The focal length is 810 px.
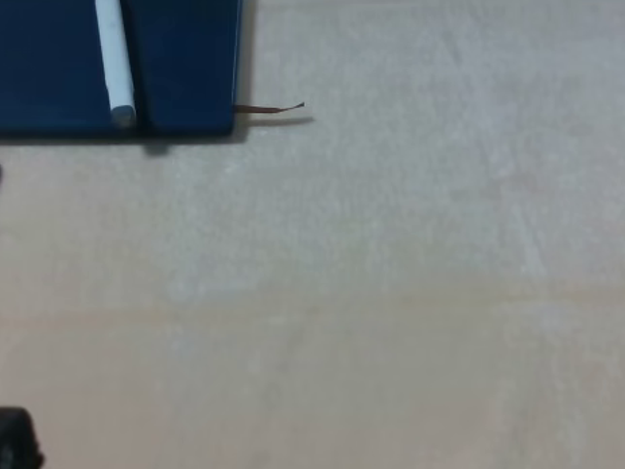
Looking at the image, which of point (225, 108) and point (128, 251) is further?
point (225, 108)

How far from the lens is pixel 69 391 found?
0.394 m

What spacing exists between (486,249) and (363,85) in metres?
0.157

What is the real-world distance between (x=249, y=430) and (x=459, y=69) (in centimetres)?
29.5

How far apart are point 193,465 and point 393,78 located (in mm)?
295

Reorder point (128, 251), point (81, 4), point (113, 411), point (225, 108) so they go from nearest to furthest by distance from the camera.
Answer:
point (113, 411)
point (128, 251)
point (225, 108)
point (81, 4)

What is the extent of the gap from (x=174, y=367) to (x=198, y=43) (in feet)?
0.781

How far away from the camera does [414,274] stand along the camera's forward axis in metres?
0.435

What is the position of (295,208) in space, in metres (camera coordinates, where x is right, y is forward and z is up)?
(-0.010, 0.470, 0.015)

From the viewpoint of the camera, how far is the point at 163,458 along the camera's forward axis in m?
0.370

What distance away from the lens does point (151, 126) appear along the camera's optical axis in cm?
49.8

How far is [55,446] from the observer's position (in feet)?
1.232

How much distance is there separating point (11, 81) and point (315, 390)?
0.287 m

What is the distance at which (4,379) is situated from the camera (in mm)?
399

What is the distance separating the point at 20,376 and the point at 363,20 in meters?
0.342

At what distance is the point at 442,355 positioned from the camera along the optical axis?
402 mm

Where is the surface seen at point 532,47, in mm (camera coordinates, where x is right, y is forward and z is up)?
(151, 561, 128)

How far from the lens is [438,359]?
40.0cm

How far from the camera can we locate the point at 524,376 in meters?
0.392

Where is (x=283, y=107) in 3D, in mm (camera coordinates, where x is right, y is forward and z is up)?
(-19, 529, 83)

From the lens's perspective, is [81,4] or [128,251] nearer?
[128,251]

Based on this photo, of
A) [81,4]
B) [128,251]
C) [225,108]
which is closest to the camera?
[128,251]
